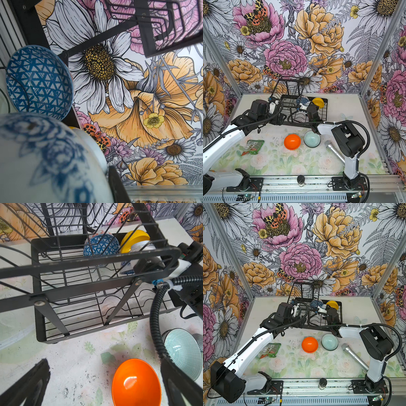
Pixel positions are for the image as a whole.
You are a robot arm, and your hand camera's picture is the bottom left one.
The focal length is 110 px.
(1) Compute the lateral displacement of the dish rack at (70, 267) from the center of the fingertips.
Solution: Close to 2.2 cm left.
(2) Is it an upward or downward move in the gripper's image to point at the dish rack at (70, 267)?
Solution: Nudge it up.
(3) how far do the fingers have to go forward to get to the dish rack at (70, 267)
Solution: 1.6 cm along the approach axis.
